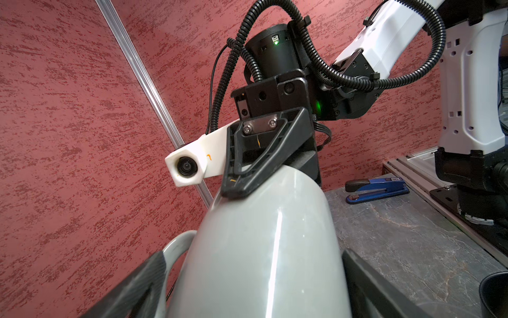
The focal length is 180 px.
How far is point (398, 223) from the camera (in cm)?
42.2
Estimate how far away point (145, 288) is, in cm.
7.9
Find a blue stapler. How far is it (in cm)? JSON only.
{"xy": [394, 187], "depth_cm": 49.7}
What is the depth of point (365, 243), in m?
0.417
